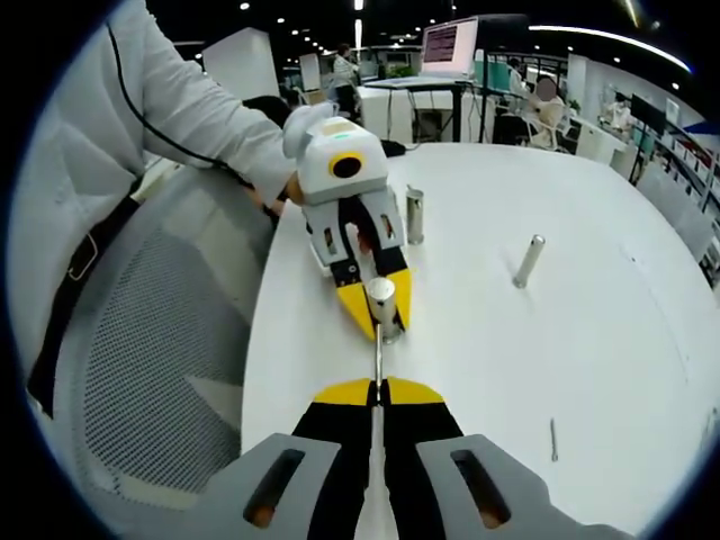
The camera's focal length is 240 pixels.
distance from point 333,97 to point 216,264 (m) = 3.47
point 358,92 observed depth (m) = 2.04
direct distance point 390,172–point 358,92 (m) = 2.41
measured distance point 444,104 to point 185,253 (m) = 2.13
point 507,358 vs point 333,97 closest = point 507,358
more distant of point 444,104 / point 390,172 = point 444,104
